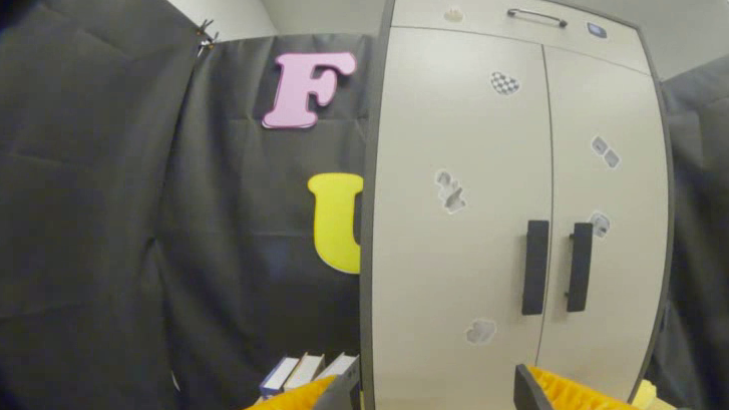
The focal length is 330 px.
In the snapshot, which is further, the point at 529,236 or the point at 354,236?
the point at 354,236

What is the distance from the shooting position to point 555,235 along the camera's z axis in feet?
1.347

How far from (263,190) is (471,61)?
731 millimetres

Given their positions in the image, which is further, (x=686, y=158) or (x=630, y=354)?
(x=686, y=158)

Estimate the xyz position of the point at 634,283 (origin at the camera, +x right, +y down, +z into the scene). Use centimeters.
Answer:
(45.2, 15.2, 38.6)

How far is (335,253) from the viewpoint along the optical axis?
3.012ft

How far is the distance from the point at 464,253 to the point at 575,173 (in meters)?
0.226

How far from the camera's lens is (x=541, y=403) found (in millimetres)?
90

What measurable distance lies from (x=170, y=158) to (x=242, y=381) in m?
0.855

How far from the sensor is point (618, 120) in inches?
16.06

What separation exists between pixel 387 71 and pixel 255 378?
3.486 ft

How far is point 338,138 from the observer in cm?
99.0

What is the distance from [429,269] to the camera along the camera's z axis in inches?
16.80

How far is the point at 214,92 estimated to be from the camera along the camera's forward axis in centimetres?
99.1

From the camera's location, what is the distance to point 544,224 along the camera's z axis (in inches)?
14.87

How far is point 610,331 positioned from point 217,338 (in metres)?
1.060

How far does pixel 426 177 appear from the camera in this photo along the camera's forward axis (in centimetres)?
43.3

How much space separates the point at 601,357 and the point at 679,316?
716mm

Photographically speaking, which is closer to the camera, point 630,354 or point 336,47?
point 630,354

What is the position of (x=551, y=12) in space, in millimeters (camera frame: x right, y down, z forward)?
(329, -434, 432)

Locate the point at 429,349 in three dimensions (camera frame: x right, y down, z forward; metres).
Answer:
(0.088, 0.242, 0.421)
